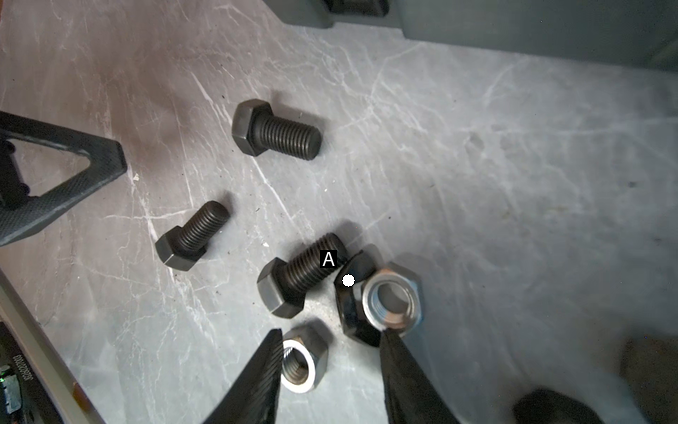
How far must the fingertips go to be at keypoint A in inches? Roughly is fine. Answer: Roughly 1 inch.
